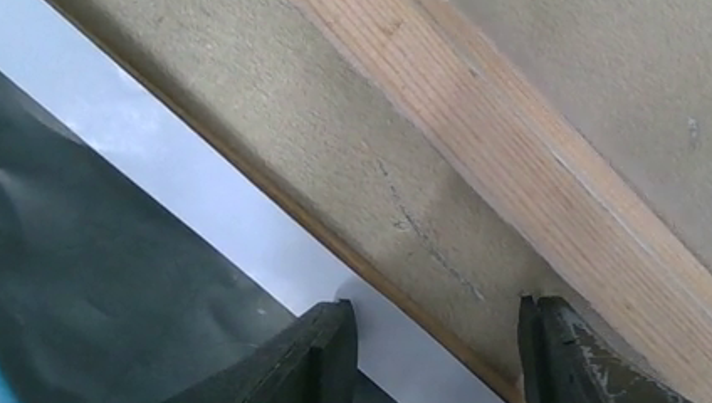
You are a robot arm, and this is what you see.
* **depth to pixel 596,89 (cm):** 13.7
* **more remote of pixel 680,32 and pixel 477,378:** pixel 477,378
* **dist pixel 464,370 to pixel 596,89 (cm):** 6.5
